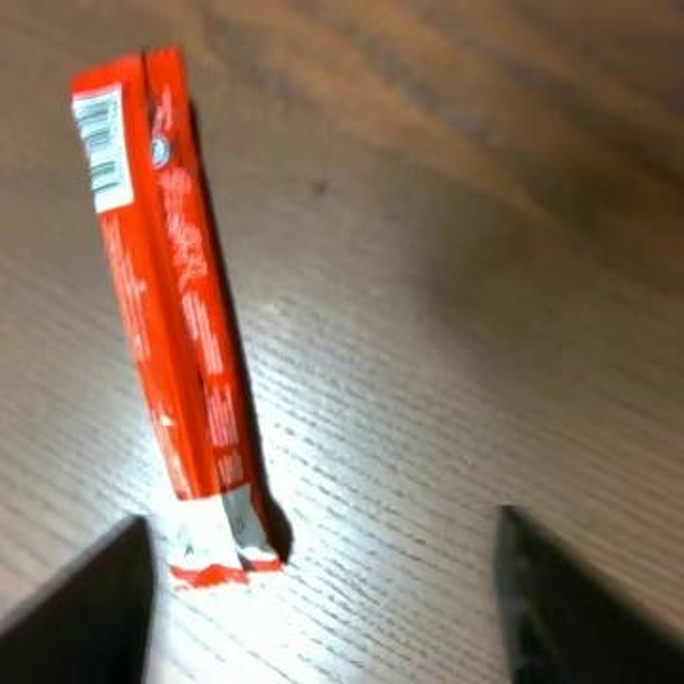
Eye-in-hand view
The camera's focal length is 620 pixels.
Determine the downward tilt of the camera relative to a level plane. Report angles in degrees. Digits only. 76
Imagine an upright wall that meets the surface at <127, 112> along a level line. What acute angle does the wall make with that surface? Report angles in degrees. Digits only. 78
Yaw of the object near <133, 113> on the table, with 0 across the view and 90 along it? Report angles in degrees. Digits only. 80
